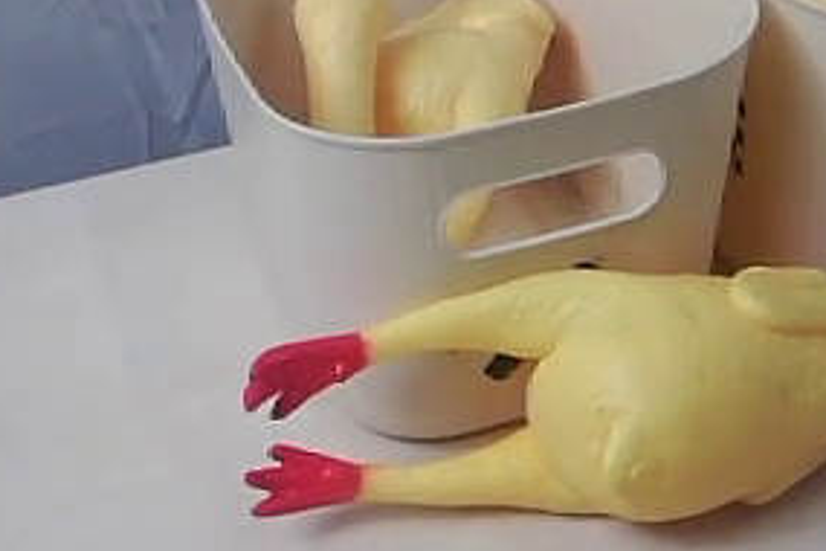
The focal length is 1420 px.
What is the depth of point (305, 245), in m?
0.503
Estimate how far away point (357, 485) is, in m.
0.507
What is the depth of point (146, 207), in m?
0.694
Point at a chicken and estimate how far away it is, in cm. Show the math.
Location: (685, 395)
Opposite edges: (737, 277), (741, 503)
Size in the image = √((741 − 737)² + (503 − 277)²) = 226 px
True size ≈ 7.6 cm
Distance = focal length × true size ÷ size in the image = 1420 × 7.6 ÷ 226 = 47.8 cm
